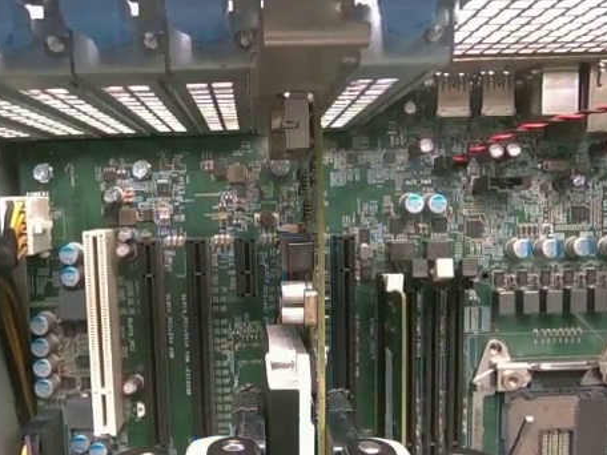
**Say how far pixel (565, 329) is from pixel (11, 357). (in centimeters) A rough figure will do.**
Approx. 24 cm

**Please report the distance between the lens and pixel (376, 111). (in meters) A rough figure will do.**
Approx. 0.18 m

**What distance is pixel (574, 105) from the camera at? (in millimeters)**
Approx. 206 mm

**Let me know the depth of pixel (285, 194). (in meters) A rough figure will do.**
Approx. 0.22 m

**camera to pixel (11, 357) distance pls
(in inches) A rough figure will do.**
Approx. 8 in

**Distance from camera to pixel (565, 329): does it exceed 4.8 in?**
Yes

